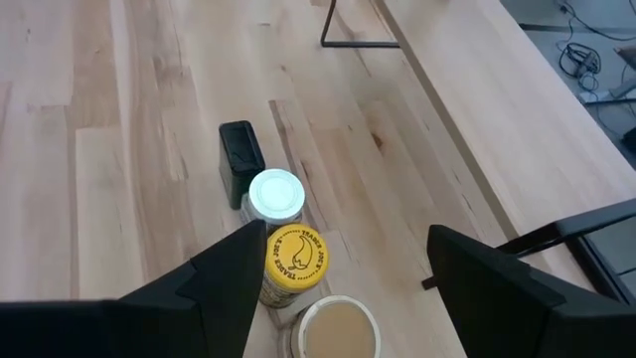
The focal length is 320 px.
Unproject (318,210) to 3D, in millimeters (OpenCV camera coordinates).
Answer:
(-1, 34, 383)

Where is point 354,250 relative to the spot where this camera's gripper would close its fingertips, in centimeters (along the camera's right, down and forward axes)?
(3.0, 6.0, 26.2)

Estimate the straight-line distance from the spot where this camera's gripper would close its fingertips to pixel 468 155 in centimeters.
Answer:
21.9

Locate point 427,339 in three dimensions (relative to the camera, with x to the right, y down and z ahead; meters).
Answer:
(0.117, 0.170, 0.344)

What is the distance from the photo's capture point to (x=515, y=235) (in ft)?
0.83

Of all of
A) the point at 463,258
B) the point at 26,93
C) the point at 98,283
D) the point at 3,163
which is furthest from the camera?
the point at 26,93

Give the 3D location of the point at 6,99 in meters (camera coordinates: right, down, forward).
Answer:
(-0.340, -0.089, 0.347)

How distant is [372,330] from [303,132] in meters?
0.27

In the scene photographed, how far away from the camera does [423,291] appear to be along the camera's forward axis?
0.37 metres

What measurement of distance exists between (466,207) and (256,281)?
41.6 centimetres

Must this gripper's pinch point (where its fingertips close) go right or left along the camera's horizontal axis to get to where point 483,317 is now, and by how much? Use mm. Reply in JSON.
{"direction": "right", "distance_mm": 29}

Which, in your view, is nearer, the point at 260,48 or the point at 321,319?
the point at 321,319

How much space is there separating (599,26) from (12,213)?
388.6cm

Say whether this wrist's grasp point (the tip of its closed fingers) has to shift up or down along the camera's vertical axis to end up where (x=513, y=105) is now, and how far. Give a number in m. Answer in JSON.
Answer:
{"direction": "up", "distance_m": 0.097}

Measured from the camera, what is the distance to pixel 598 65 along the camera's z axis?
7.896ft

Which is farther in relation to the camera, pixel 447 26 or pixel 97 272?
pixel 447 26

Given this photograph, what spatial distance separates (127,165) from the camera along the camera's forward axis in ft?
1.14

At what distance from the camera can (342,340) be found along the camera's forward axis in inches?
8.51

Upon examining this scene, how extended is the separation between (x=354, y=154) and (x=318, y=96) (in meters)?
0.10

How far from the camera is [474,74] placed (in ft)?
1.12

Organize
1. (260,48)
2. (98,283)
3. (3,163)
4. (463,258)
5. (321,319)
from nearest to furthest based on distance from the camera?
1. (463,258)
2. (321,319)
3. (98,283)
4. (3,163)
5. (260,48)

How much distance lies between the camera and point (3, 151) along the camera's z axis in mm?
322

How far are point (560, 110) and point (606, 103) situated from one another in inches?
101.79

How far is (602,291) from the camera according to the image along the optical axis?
42.8cm

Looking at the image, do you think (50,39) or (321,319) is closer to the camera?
(321,319)

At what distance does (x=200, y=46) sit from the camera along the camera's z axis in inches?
17.94
